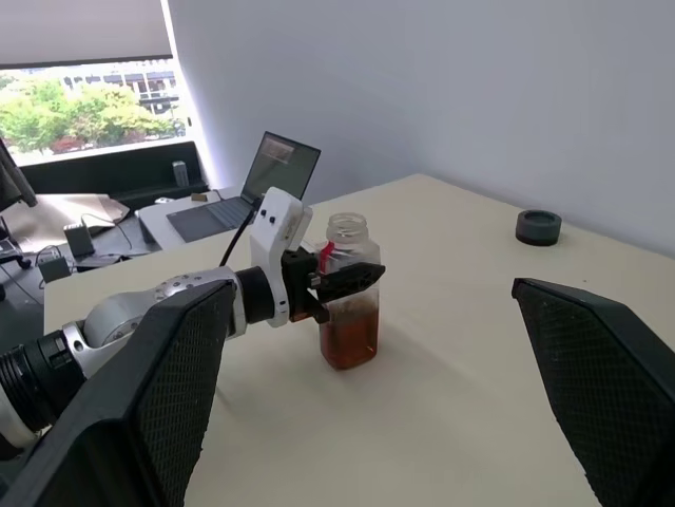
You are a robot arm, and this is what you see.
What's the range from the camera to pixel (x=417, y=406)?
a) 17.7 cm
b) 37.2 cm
b

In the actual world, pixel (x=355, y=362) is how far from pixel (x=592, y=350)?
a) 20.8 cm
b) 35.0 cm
b

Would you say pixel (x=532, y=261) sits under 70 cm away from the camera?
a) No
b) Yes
b

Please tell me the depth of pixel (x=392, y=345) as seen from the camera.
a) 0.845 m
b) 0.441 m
b

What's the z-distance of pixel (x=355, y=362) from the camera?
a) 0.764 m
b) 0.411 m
b

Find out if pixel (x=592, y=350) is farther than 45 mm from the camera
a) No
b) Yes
b

